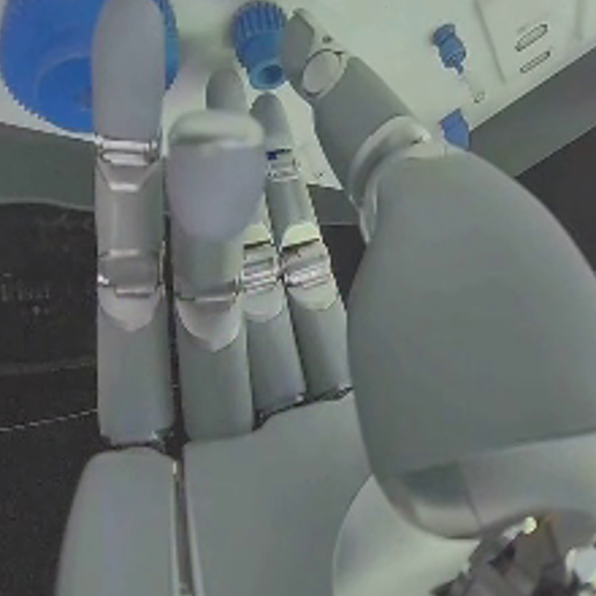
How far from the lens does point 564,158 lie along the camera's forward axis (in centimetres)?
55.6

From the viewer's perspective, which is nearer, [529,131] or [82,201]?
[82,201]

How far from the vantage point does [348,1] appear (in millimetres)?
117

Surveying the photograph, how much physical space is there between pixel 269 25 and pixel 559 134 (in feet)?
1.67

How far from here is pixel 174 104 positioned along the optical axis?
0.15m

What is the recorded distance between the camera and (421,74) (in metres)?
0.19

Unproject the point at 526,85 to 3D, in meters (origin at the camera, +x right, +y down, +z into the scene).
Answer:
(0.186, -0.133, 0.233)

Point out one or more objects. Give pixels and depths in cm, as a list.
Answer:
- blue gear (74, 36): 8.4 cm

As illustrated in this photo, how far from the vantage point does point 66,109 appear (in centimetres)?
10.9

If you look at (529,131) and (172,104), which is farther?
(529,131)

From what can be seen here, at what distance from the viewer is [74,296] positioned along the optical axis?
66.7cm

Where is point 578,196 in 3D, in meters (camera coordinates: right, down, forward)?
(0.538, -0.132, 0.553)

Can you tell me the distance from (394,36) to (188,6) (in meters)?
0.10

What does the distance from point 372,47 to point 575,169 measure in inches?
25.25

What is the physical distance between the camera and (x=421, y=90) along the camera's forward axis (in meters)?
0.20

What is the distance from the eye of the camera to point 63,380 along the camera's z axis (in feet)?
2.09

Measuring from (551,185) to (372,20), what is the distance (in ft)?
2.10
